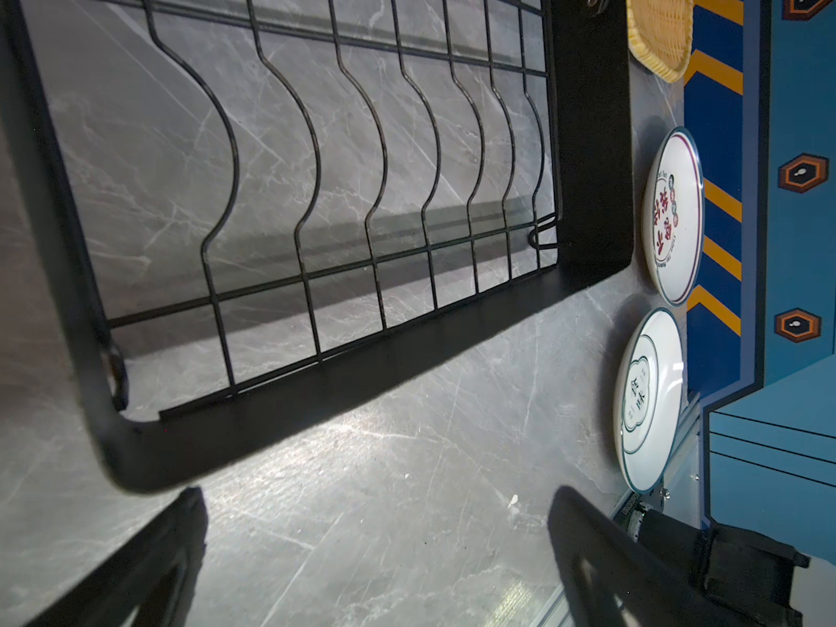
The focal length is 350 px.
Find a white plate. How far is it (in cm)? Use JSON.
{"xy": [649, 382], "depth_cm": 44.4}
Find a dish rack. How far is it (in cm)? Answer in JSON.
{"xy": [597, 181], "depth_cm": 23.7}
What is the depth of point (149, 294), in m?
0.134
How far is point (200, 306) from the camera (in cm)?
14.4
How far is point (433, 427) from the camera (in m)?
0.230
